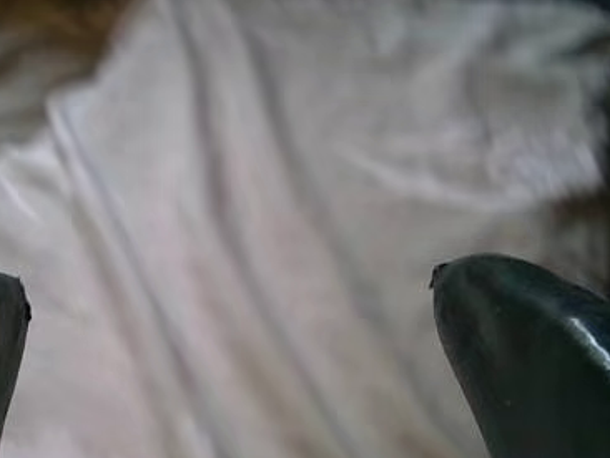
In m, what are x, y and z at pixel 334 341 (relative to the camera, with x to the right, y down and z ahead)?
(0.012, 0.049, 0.288)

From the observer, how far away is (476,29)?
47.5cm

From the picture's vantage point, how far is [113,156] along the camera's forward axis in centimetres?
38.8

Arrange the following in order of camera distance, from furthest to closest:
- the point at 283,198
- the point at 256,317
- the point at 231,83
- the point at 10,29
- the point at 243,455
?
the point at 10,29
the point at 231,83
the point at 283,198
the point at 256,317
the point at 243,455

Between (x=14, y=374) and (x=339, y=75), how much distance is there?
0.38m

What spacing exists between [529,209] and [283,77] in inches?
7.16

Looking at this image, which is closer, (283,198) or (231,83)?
(283,198)

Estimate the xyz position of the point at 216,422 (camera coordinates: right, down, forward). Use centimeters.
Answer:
(-3.5, 7.7, 25.5)

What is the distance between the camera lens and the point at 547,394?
7.8 cm

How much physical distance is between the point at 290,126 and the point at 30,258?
170 millimetres

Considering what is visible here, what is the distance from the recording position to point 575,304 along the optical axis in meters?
0.08

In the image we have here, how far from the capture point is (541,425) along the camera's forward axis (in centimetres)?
8.0

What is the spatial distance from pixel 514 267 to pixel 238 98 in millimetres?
350

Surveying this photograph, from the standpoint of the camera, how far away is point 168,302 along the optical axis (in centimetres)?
30.4

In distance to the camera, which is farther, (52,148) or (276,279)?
(52,148)

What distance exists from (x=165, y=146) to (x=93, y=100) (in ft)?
0.28

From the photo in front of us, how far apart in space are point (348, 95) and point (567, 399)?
1.218ft

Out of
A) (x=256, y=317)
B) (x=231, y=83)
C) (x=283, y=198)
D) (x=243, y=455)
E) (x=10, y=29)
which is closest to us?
(x=243, y=455)

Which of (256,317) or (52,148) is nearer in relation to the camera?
(256,317)

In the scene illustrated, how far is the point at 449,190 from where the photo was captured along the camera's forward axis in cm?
36.4

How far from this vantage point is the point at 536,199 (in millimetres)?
357

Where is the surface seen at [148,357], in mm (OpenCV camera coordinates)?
(-68, 56, 280)

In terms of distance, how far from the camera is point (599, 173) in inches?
14.91
